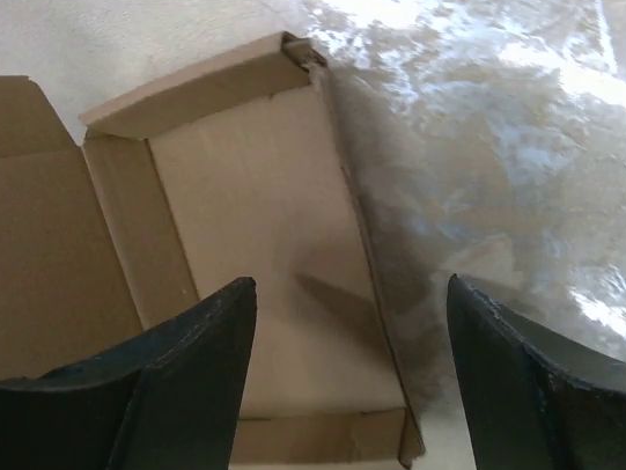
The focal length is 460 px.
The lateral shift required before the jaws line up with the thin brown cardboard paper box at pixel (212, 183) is 5cm to the left.
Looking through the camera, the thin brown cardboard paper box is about 17cm away.
